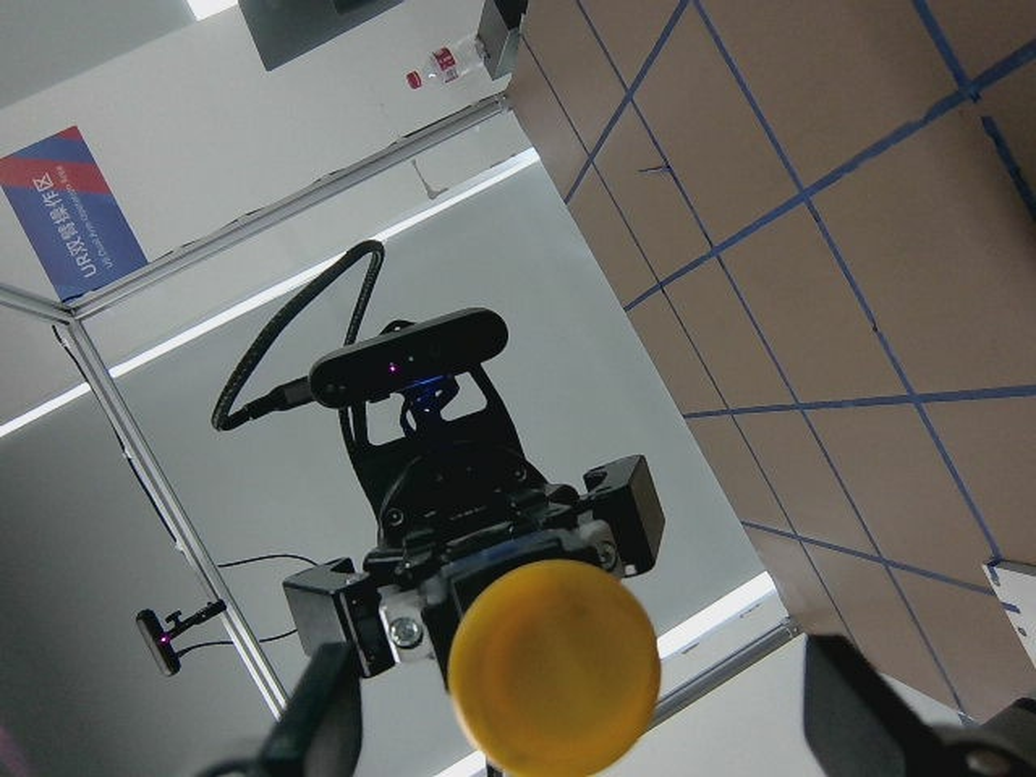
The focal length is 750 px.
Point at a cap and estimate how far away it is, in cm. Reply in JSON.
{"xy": [554, 664], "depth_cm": 16.9}
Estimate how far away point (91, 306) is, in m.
1.43
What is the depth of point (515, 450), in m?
0.31
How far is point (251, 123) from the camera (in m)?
2.56
